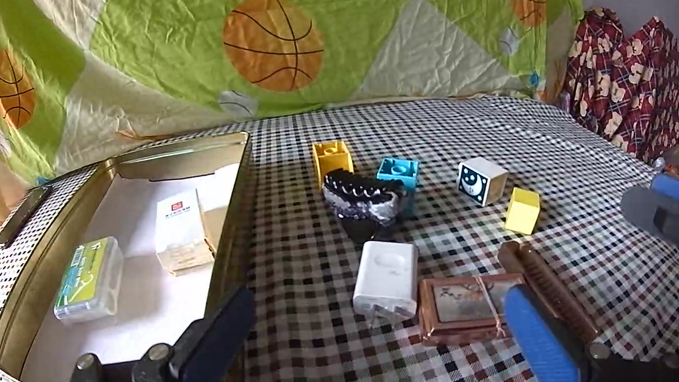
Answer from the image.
Judging sizes from this photo as if everything were the same distance away, would you overestimate or underestimate the size of the brown comb relative to the yellow brick @ x=331, y=159?
=> Overestimate
Sharing only one half of the picture, right or left, which half would mostly leave out the gold tin @ x=234, y=208?
=> Right
A robot must accept the correct claim about distance to the camera. Which does it accept: the white plug is nearer or the yellow brick @ x=331, y=159 is nearer?
=> The white plug is nearer
If you stood in front of the camera looking at it, would the gold tin @ x=234, y=208 be on your right?
=> Yes
Scanning the photo from top to bottom, which of the white plug or the black hair clip would you reach last?
=> The white plug
Say the yellow cube @ x=522, y=209 is blown leftward. Does it drift toward the edge or the middle of the image?
=> The middle
